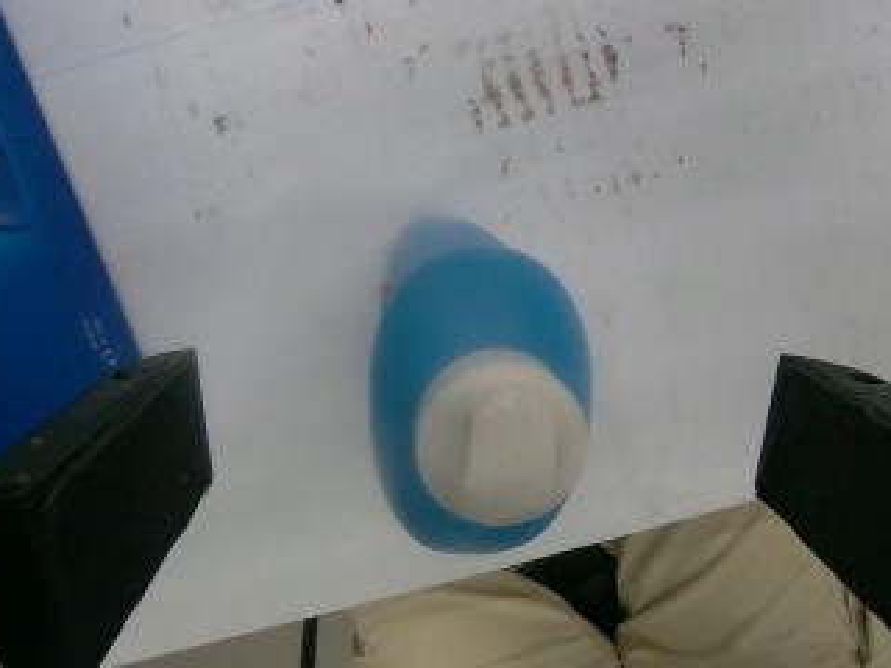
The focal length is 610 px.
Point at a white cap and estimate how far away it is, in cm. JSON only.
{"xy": [499, 421], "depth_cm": 10.3}
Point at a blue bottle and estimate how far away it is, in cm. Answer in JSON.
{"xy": [480, 366], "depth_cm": 11.4}
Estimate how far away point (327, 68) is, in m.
0.265
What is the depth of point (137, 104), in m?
0.265
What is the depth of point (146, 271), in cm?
28.0
